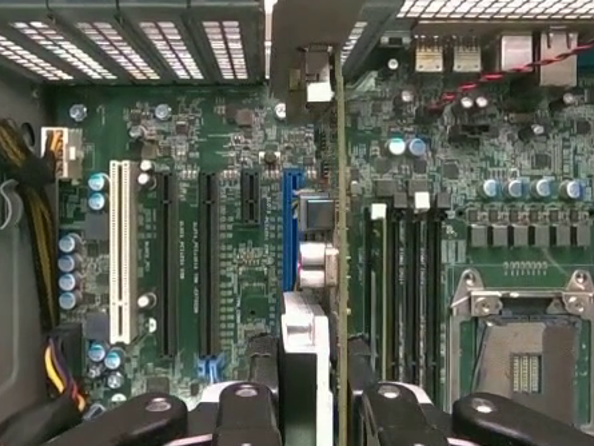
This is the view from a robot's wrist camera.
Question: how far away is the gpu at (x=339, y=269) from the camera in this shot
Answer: About 5.2 in.

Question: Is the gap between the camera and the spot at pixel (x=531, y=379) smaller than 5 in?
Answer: No.

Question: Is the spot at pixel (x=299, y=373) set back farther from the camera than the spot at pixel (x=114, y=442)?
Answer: Yes.

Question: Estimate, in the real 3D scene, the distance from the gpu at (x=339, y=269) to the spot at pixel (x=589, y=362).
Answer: Somewhere around 7.9 in.

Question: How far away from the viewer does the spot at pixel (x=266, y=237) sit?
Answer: It's about 10.2 in away.

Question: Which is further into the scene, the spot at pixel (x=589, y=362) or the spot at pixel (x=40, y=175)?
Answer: The spot at pixel (x=589, y=362), it's more distant.

